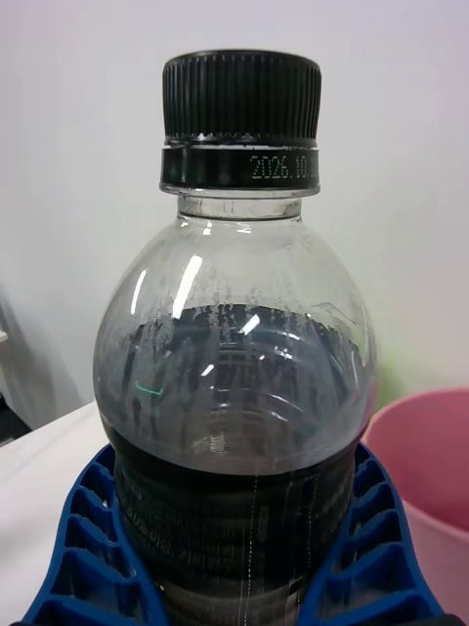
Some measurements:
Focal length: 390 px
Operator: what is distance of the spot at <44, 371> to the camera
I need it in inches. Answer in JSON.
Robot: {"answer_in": 68.0}
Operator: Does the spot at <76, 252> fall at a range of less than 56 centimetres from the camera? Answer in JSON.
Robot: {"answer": false}
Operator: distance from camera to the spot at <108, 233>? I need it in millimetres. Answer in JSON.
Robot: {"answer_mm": 873}
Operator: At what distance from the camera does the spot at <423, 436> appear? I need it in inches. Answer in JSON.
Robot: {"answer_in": 13.4}
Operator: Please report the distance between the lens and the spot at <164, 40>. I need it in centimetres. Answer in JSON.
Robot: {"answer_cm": 56.0}
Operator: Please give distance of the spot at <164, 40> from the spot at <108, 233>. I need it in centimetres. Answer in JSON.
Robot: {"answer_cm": 42.2}
